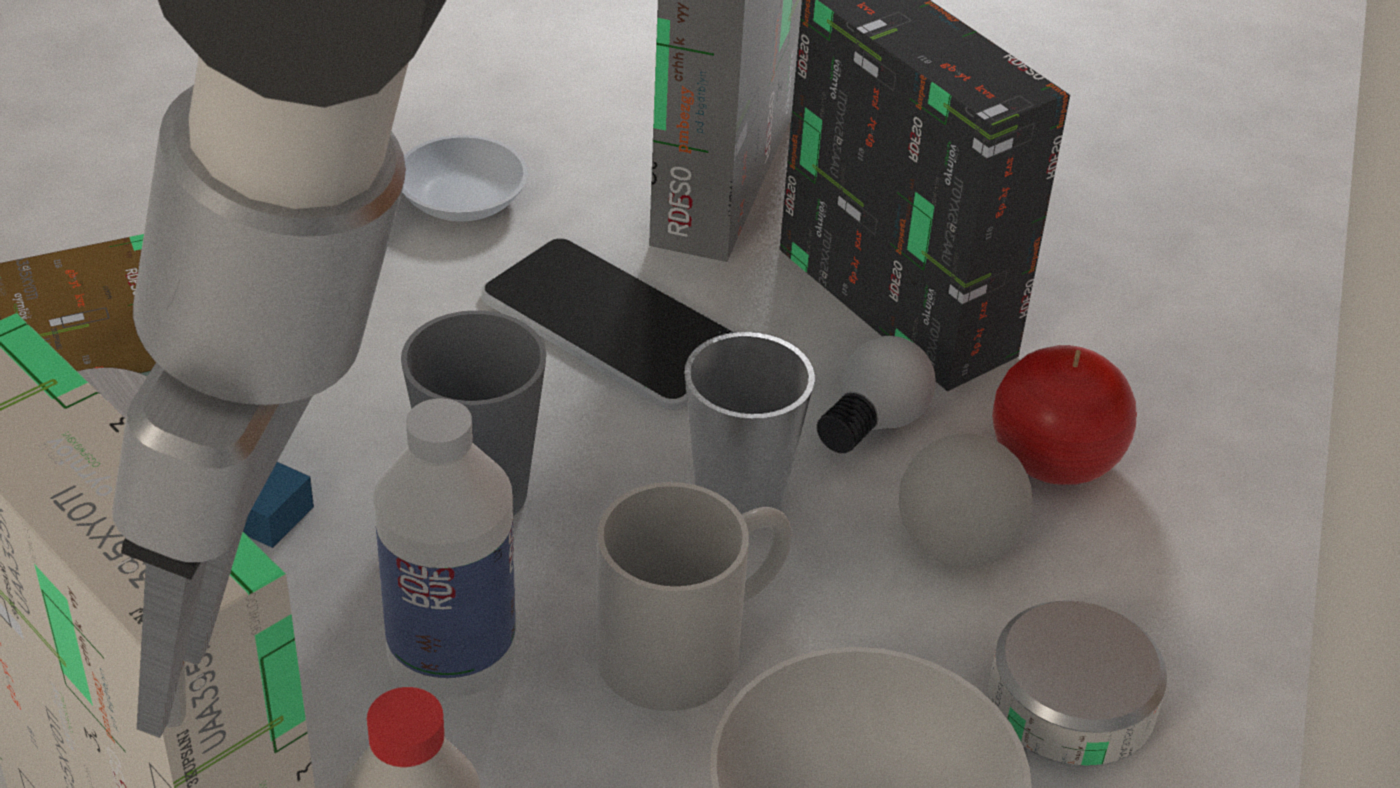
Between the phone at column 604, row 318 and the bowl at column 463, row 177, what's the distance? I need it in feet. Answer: 0.6
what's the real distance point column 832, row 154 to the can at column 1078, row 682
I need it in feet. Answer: 1.2
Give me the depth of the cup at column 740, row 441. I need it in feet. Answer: 3.4
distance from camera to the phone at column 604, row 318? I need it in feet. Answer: 4.0
